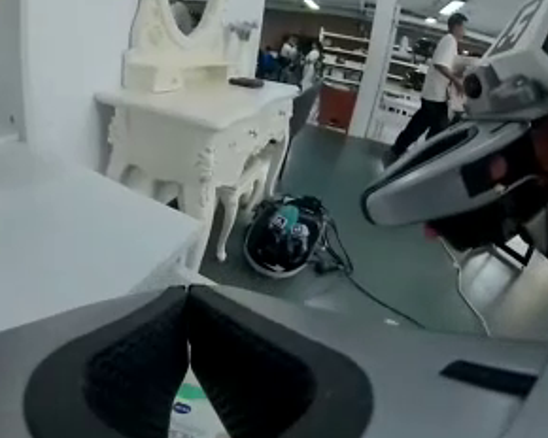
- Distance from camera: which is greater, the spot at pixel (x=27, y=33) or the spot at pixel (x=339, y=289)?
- the spot at pixel (x=339, y=289)
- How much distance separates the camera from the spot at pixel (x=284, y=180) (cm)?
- about 226 centimeters
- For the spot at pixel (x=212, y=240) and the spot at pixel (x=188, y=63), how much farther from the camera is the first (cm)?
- about 45 centimeters
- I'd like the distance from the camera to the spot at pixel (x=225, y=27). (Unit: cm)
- about 126 centimeters
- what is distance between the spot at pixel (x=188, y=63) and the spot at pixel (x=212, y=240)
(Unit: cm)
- about 82 centimeters
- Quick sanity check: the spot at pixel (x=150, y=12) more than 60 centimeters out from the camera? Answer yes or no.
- yes
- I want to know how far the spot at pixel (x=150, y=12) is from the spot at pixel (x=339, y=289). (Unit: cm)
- about 140 centimeters
